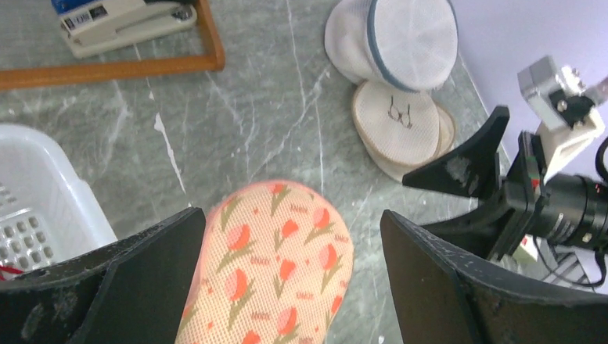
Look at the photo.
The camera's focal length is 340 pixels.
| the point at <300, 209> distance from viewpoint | 0.388m |
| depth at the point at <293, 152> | 0.461m |
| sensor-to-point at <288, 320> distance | 0.343m |
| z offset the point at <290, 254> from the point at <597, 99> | 0.160m |
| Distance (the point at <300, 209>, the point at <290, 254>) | 0.052m |
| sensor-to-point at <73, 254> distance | 0.298m |
